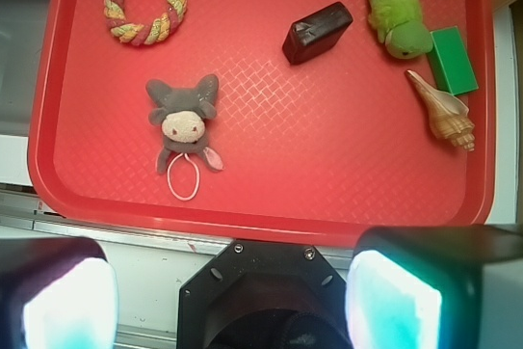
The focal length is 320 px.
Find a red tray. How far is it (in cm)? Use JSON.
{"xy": [247, 214], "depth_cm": 28.1}
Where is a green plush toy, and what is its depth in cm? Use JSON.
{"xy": [398, 19], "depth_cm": 26.3}
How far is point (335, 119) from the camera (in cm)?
28.8
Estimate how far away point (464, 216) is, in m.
0.27
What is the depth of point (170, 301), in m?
0.28
